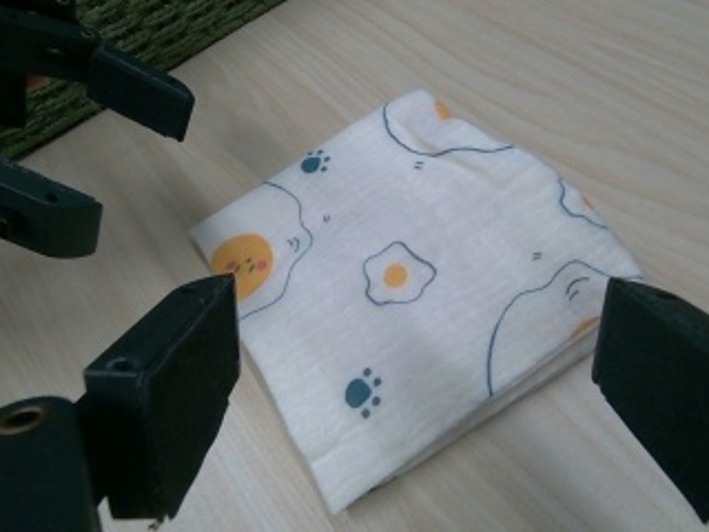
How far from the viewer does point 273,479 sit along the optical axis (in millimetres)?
188

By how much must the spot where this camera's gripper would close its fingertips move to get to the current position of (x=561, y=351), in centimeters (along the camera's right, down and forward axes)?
(6.3, 2.4, 6.0)

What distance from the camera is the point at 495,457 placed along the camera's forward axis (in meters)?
0.175

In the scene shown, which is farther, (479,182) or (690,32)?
(690,32)

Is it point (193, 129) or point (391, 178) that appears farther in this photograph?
point (193, 129)

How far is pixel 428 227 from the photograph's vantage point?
206 mm

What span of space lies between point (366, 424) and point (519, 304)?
7.2 centimetres

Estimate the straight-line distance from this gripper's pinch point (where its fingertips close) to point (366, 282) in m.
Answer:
0.091

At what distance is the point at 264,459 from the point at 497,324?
106 millimetres

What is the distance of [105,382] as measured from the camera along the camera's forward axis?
0.194 feet

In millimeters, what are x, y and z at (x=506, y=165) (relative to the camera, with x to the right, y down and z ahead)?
(65, -43, 205)

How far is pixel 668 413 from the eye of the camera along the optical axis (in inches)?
2.99

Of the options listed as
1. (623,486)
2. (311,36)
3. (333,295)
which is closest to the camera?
(623,486)

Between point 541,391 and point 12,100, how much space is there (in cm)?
23.6

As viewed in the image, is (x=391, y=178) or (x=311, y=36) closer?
(x=391, y=178)

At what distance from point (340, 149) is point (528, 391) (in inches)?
5.66

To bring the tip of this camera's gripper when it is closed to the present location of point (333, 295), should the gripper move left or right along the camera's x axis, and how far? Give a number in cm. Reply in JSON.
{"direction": "left", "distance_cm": 2.1}

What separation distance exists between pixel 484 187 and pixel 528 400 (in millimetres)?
89

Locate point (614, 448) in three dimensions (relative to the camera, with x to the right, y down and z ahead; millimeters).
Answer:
(93, 65, 169)

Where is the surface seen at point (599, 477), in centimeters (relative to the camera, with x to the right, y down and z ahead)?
(8.6, 7.4, 16.5)

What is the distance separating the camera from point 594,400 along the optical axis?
0.178 m

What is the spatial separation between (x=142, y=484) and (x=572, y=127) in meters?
0.247

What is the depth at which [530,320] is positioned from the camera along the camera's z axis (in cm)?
17.7

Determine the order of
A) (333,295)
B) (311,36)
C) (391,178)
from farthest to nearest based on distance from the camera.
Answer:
1. (311,36)
2. (391,178)
3. (333,295)

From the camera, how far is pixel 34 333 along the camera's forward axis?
0.807 feet

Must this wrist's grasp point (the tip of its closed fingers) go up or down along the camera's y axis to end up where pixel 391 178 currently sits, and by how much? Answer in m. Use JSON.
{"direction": "up", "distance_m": 0.048}

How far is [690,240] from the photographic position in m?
0.201
